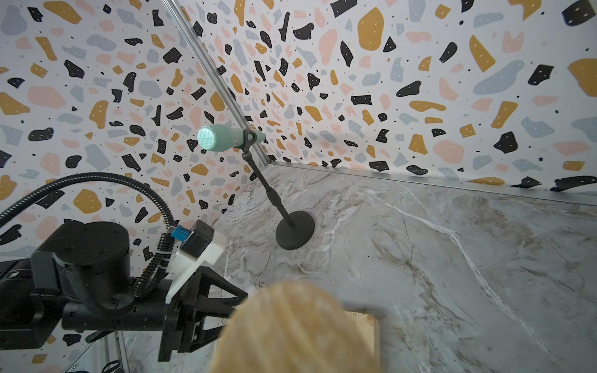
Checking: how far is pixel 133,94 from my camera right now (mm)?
Approximately 640 mm.
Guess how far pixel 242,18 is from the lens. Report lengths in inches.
Approximately 22.0 in.
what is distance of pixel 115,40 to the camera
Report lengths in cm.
Approximately 59.5 cm.
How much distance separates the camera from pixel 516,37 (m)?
Approximately 0.303 m.
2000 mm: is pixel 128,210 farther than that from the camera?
No.
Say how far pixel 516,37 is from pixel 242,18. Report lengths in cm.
Approximately 56.7 cm.
